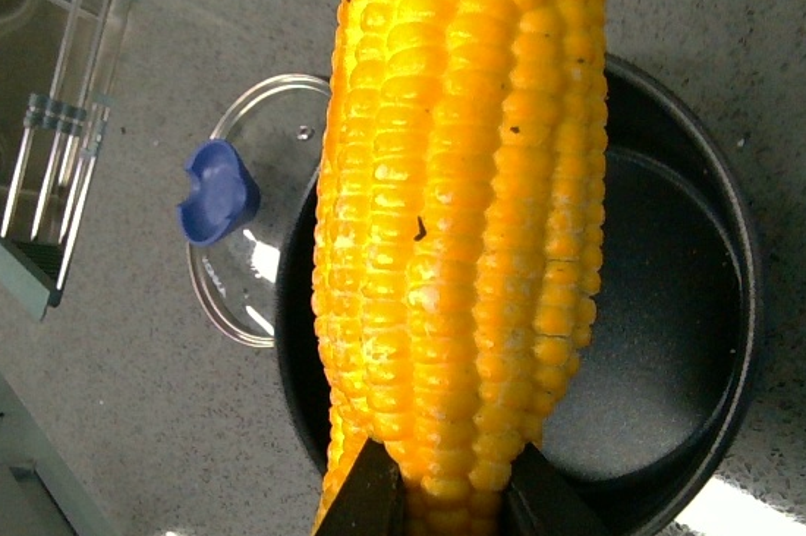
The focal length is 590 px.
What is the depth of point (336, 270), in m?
0.09
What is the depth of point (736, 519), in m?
0.20
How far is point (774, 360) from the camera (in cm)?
20.1
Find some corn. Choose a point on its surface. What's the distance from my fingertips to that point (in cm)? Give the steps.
Where the fingertips would meet: at (425, 426), depth ≈ 10.0 cm
Corn: at (457, 258), depth ≈ 8.0 cm
Forward = object depth - fingertip depth = 8.0 - 10.0 = -2.0 cm
Right of the fingertips ≈ 0.3 cm
Down from the fingertips ≈ -2.8 cm
Distance = √(forward² + right² + down²) = √((-2.0)² + 0.3² + (-2.8)²) = 3.5 cm
